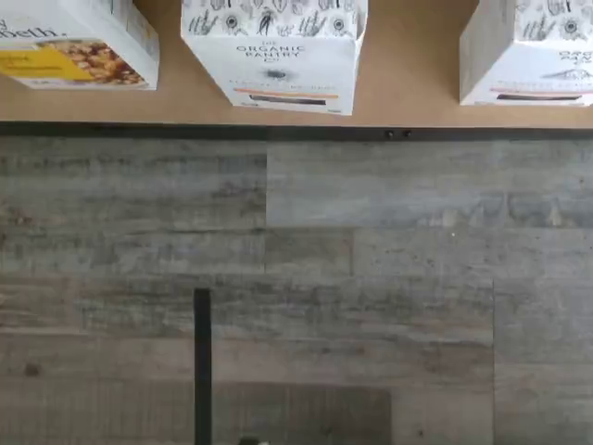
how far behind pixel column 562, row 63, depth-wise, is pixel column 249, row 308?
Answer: 220 mm
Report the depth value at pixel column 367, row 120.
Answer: 549 mm
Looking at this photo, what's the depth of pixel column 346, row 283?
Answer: 613 mm
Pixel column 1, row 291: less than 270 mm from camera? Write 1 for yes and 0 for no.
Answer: 0
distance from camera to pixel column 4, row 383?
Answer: 641 mm
